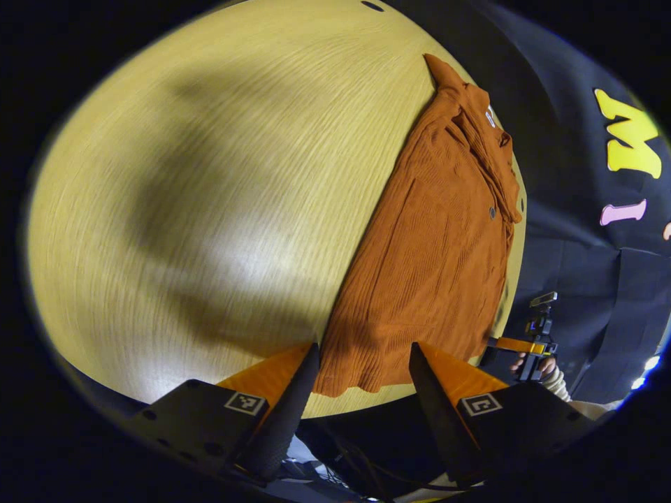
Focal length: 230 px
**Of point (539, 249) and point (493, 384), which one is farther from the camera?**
point (539, 249)

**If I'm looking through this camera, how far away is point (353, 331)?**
16 cm

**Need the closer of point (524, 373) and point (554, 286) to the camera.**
point (524, 373)

